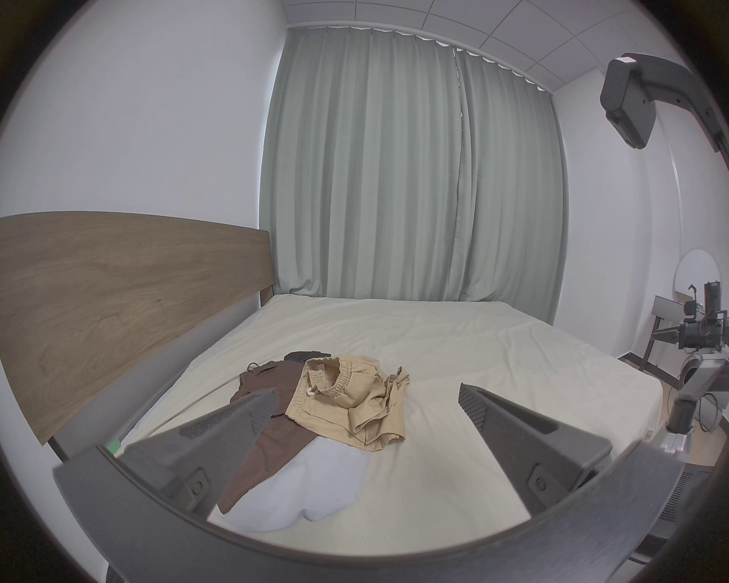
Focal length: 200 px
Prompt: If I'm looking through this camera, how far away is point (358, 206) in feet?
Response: 4.4 ft

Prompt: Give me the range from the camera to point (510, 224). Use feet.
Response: 4.6 ft

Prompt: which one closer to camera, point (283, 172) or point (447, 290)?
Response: Point (283, 172)

